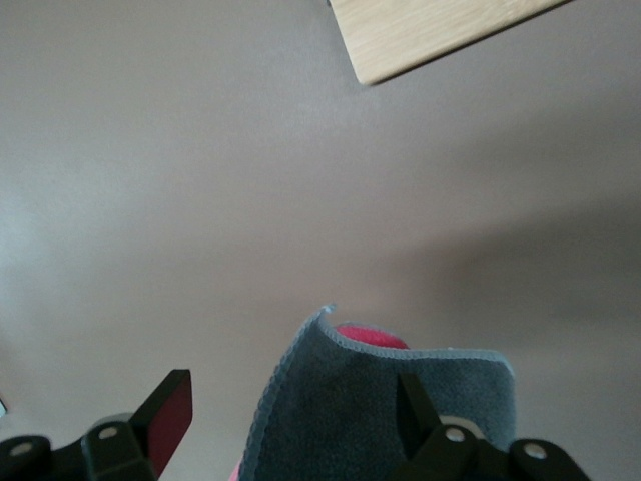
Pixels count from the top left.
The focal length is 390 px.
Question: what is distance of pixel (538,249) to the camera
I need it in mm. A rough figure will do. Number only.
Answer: 286

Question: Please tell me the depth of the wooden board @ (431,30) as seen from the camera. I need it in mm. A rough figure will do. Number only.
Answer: 250

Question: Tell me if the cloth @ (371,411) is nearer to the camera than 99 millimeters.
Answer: Nope

